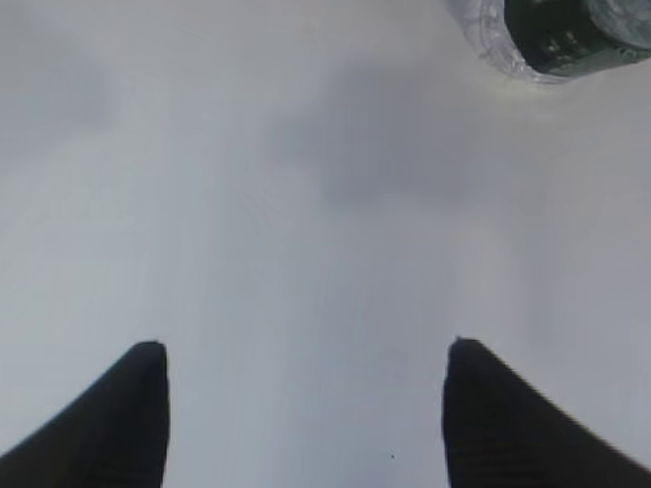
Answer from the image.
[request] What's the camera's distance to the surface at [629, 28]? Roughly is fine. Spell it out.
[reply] twenty-one centimetres
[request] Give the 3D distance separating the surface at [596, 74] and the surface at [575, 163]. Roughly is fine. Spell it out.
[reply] four centimetres
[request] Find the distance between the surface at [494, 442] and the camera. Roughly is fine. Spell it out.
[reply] ten centimetres
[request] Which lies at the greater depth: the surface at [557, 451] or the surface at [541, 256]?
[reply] the surface at [541, 256]
